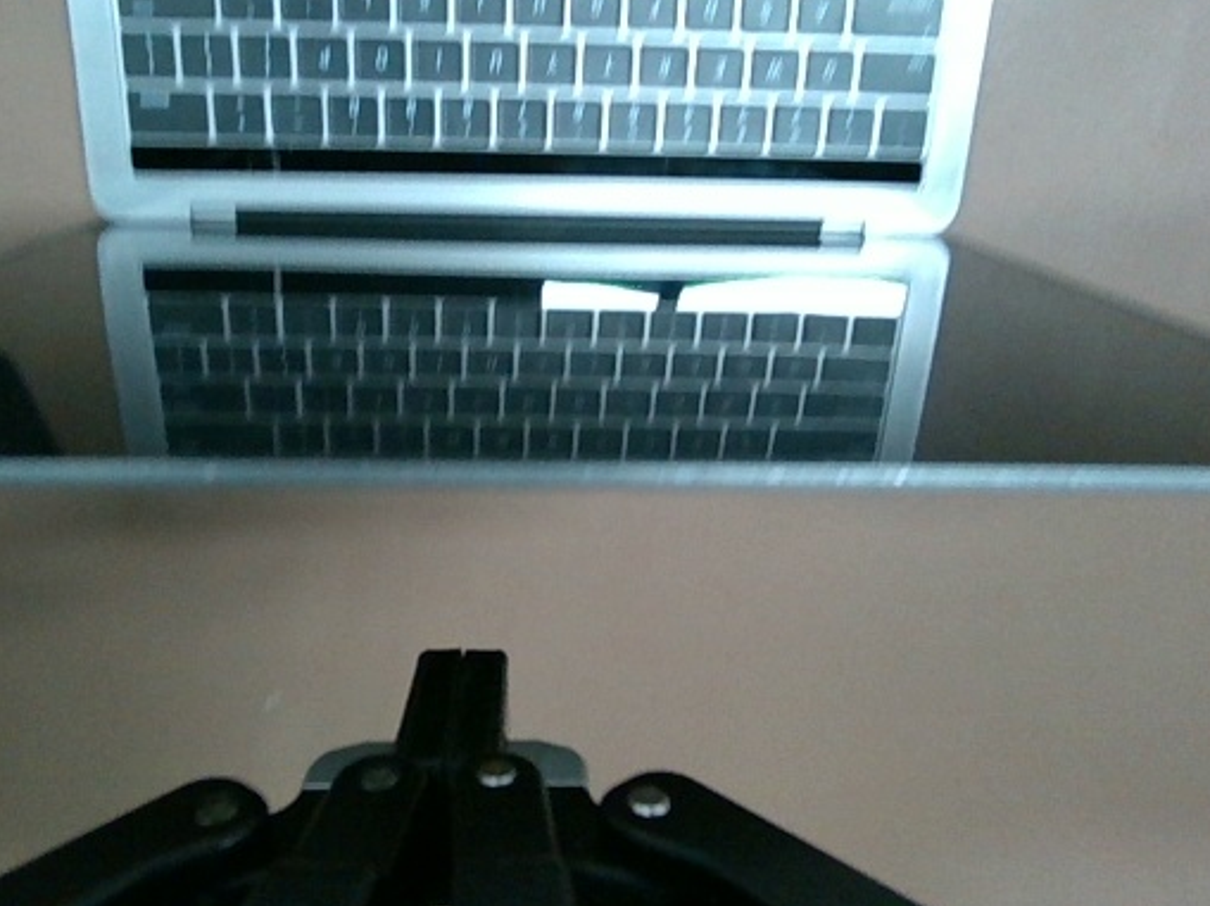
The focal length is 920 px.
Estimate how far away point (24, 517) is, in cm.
35.4
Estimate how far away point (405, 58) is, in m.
0.305
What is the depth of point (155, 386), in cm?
23.3
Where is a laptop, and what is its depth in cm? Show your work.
Location: (526, 115)
Opposite edges: (82, 118), (971, 118)
Size in pixels = 971 − 82 = 889 px
Real size ≈ 30.5 cm
Depth = focal length × real size / size in pixels = 920 × 30.5 / 889 = 31.6 cm
